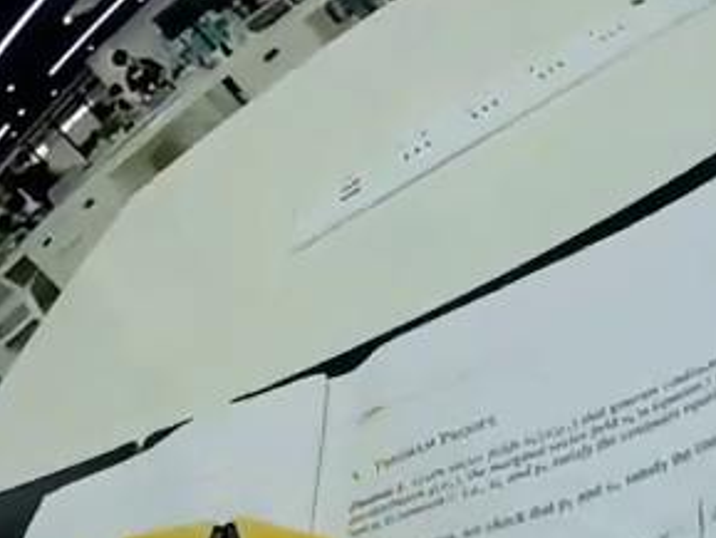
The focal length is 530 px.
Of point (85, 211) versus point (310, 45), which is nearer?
point (310, 45)

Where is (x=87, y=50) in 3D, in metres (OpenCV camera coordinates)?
(-2.838, -2.513, 4.910)

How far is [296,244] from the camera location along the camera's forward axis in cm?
28.3

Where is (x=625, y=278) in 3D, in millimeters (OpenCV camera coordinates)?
(70, 1, 123)

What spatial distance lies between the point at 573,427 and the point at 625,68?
18.3 centimetres

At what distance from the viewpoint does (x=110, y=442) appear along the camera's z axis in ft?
0.767

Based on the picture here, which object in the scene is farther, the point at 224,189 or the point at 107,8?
the point at 107,8

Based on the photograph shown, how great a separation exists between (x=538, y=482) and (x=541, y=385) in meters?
0.025

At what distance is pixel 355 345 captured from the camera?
183mm

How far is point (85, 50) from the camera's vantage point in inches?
192.86

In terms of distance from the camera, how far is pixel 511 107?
0.249 m

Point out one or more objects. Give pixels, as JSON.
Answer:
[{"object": "printed page", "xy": [689, 514]}]

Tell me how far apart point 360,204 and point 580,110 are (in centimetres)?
12.2

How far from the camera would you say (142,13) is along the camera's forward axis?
5.103 meters

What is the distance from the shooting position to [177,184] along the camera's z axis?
0.691 m

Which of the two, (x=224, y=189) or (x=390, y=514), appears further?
(x=224, y=189)

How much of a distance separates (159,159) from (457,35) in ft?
8.745

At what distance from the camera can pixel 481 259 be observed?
0.179 m
